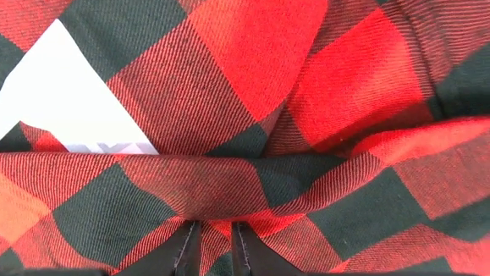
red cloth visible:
Yes.
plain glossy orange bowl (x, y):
No plain glossy orange bowl in this image.
